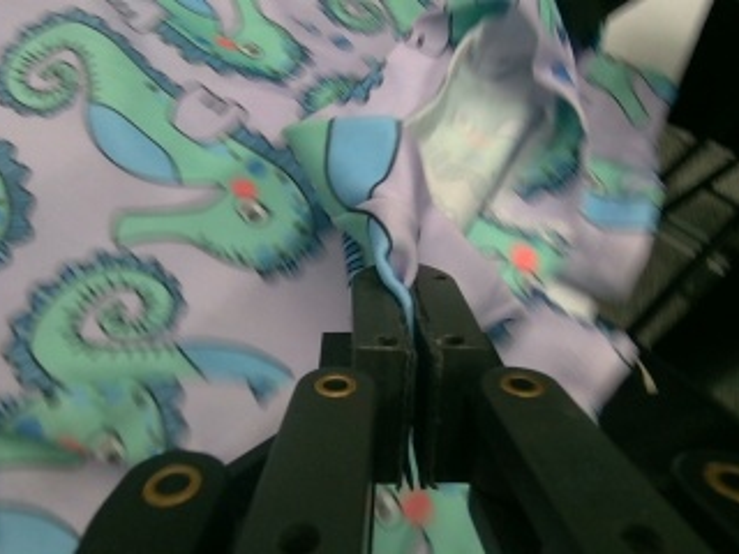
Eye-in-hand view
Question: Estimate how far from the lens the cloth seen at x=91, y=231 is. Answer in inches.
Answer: about 5.6 in

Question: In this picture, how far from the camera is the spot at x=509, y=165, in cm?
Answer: about 17.0 cm

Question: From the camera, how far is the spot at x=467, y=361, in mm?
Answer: about 75 mm

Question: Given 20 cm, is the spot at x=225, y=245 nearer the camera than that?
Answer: yes

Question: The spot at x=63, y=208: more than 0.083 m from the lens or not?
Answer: yes

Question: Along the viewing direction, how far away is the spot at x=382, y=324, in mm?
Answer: about 83 mm

